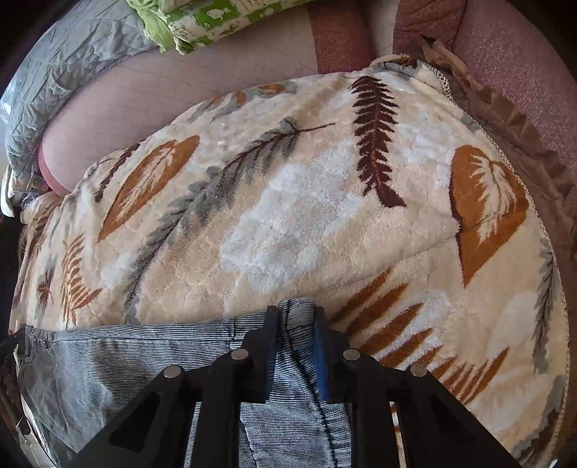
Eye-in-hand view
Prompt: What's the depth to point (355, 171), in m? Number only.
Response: 0.162

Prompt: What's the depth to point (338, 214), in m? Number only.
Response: 0.151

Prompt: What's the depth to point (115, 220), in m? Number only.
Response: 0.200

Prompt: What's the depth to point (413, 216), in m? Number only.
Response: 0.140

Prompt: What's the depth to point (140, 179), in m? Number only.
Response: 0.218

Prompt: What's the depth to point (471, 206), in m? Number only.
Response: 0.134

